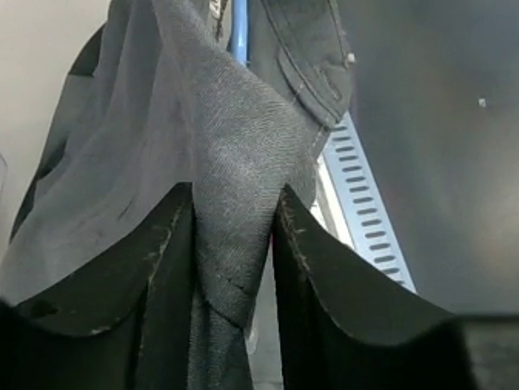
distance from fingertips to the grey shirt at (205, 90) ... 2.8 cm
